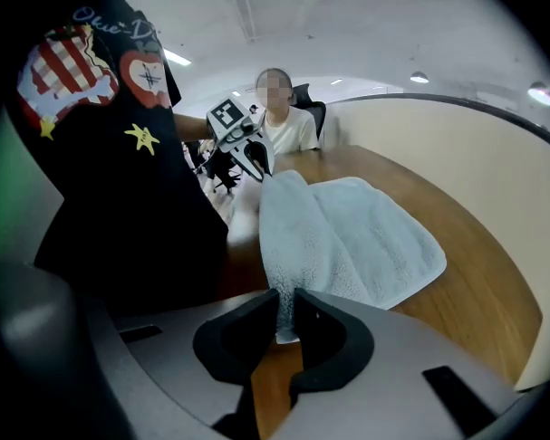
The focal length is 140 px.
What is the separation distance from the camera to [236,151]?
0.282m

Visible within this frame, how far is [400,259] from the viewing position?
0.472ft

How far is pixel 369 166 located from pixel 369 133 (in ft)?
0.929

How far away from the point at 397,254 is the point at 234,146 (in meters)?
0.362

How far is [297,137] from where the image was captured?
0.655 m

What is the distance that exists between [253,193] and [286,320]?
329 mm

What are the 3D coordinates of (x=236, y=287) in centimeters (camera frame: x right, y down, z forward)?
(-5.4, 9.3, 17.6)

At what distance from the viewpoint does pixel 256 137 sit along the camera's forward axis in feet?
0.941

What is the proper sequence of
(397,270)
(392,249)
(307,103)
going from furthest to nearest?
(307,103), (392,249), (397,270)

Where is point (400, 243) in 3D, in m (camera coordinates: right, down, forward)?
(0.190, 0.036, 0.160)

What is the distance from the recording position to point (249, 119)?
252 millimetres

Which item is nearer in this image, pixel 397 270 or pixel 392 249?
pixel 397 270

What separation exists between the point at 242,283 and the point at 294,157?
580mm

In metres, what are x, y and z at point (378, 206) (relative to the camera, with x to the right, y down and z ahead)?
(0.193, -0.026, 0.216)

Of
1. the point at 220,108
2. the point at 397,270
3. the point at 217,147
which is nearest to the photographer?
the point at 397,270

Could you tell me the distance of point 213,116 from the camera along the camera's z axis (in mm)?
223

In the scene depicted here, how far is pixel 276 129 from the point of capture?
25.26 inches

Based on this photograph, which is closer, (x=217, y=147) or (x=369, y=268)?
(x=369, y=268)

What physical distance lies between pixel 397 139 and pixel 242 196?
1.981 feet

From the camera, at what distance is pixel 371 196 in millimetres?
236

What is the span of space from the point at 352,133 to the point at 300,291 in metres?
0.907

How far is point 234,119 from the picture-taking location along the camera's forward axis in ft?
0.786

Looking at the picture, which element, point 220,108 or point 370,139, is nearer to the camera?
point 220,108
